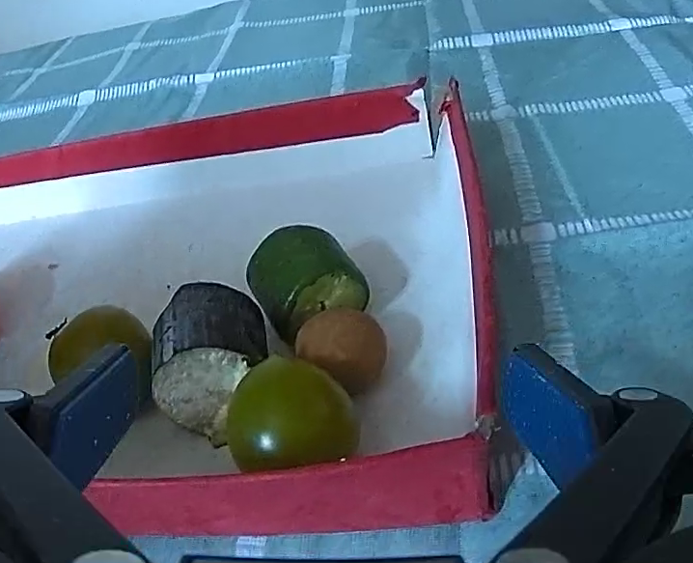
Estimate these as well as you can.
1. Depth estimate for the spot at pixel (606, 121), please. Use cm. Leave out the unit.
31.6
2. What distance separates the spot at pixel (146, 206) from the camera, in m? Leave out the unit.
0.318
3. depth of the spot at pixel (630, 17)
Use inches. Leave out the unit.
16.1
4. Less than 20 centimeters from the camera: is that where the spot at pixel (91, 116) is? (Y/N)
N.
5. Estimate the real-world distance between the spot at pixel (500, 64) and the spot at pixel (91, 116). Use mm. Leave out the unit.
261
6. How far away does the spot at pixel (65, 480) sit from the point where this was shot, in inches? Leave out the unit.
2.8
